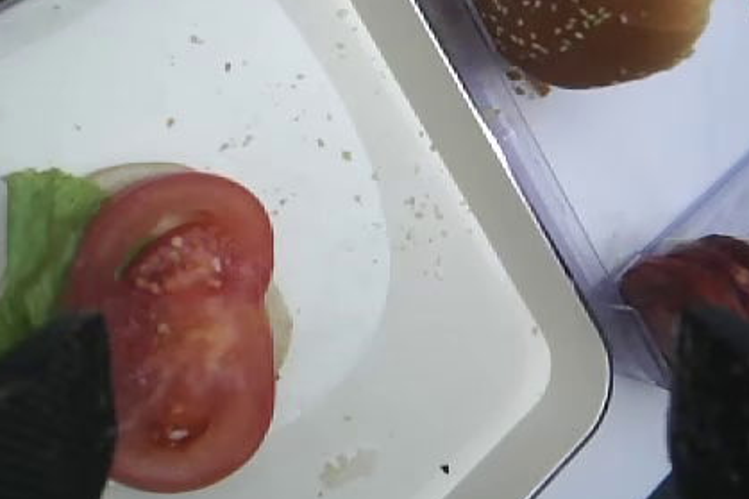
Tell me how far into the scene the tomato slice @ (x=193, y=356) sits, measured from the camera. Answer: Depth: 25.3 cm.
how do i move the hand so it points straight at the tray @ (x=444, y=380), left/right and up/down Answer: Roughly 2.2 cm right and 12.1 cm down.
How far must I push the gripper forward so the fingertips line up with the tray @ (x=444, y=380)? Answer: It's 17.0 cm.
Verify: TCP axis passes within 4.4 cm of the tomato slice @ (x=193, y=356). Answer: no
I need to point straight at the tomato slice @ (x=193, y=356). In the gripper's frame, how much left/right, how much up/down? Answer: You'd move 5.6 cm left and 7.3 cm down.
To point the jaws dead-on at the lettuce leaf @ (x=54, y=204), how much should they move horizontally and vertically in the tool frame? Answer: It's 9.1 cm left and 2.7 cm down.
